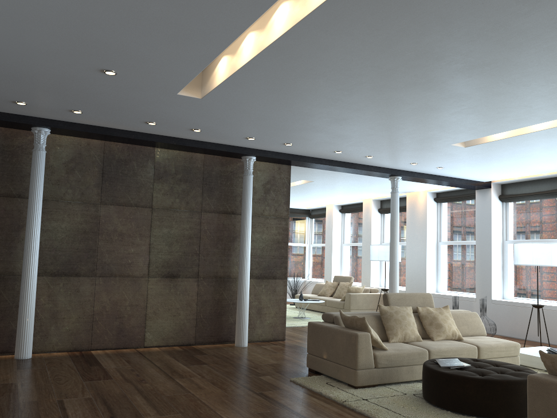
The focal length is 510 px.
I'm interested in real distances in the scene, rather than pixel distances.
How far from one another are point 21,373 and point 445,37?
534 cm

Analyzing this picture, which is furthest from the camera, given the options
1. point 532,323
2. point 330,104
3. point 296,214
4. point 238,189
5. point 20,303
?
point 296,214

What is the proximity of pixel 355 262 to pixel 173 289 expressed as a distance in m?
8.05

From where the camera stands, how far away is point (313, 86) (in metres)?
4.91

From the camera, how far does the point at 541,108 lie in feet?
17.5

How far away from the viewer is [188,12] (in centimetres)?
352

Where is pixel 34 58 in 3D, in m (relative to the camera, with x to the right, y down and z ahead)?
(-2.13, -1.31, 4.46)

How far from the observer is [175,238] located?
756 centimetres

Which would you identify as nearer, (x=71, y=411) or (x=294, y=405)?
(x=71, y=411)

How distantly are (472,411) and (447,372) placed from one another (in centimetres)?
37

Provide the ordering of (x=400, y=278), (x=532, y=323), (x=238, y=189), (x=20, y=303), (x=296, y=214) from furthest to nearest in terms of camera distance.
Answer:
(x=296, y=214) → (x=400, y=278) → (x=532, y=323) → (x=238, y=189) → (x=20, y=303)

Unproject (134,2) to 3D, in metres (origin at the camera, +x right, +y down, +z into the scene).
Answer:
(-0.96, -1.38, 3.40)

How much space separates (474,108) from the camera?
5.42 m

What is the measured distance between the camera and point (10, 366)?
19.1 feet

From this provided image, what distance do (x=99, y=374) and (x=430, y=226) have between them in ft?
27.5

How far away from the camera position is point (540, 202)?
31.6ft

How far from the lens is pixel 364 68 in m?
4.41

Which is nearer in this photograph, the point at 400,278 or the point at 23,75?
the point at 23,75

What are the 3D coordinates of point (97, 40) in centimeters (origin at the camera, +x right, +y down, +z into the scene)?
(-144, -133, 404)

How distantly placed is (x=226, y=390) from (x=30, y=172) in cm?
394

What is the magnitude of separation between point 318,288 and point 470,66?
10277 mm

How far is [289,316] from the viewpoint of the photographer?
1175 cm

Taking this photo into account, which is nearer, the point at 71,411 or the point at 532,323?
the point at 71,411
